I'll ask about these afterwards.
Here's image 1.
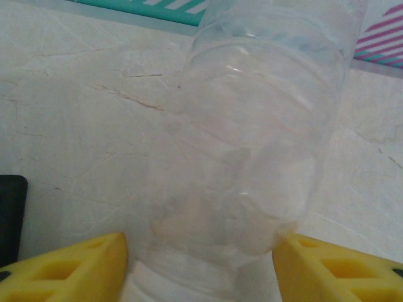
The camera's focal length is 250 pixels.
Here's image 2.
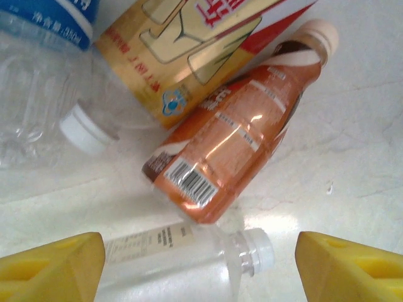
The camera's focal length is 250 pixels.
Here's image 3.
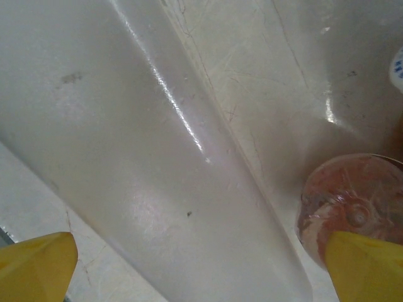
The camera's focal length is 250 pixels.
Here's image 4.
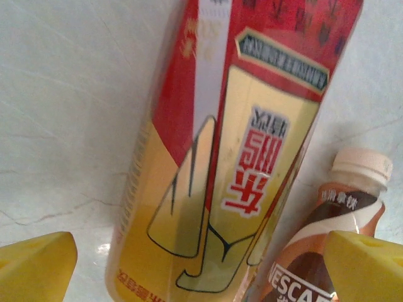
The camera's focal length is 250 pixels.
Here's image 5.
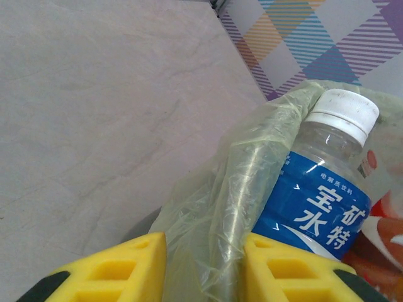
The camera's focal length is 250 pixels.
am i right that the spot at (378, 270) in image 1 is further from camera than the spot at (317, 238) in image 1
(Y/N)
N
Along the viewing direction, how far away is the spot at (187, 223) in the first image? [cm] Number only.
9.5
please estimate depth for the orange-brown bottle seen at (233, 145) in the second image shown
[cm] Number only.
13.5
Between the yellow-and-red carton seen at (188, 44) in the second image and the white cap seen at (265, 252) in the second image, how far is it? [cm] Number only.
14.3
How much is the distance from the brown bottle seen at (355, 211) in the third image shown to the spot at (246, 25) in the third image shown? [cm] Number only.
9.5
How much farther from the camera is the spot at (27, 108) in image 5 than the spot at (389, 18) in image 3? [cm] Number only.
21.7
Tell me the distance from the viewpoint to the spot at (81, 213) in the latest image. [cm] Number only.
31.1
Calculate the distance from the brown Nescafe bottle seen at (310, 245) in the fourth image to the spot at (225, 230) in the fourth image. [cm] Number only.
8.9
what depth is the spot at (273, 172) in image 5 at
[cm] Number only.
9.8
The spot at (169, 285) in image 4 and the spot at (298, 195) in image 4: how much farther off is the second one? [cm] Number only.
8.7
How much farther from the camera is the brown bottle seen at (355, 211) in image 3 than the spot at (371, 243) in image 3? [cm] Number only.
3.1
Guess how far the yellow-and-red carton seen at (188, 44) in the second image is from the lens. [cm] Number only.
12.1
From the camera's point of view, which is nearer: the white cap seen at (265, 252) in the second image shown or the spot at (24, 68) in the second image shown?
spot at (24, 68) in the second image shown
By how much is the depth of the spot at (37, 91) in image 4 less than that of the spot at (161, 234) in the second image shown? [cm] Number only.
6.2
